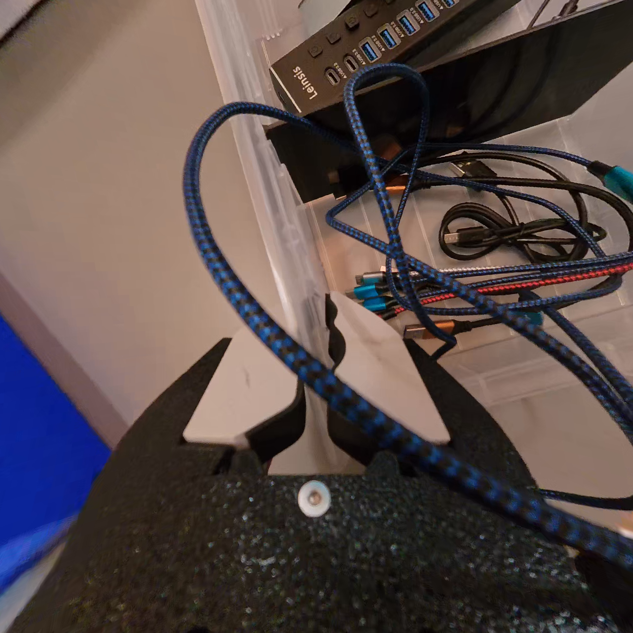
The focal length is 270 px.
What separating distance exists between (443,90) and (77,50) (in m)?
0.288

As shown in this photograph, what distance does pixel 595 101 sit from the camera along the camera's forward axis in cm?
17.6

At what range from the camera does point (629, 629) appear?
0.514 ft

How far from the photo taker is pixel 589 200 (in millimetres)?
174

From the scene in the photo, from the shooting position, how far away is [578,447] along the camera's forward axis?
0.567 ft

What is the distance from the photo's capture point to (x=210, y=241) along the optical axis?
6.7cm

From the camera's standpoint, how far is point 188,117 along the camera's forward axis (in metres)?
0.204

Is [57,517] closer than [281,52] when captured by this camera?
Yes

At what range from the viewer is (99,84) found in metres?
0.211

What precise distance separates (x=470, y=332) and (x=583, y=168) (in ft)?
0.414

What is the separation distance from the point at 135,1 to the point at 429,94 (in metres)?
0.261

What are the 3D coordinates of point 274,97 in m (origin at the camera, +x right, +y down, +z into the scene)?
(-0.030, -0.155, 0.188)

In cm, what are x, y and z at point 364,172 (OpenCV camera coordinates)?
(2.9, -8.6, 15.9)

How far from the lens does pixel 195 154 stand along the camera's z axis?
0.081 metres

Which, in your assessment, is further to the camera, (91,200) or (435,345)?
(91,200)

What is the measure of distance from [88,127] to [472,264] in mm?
310
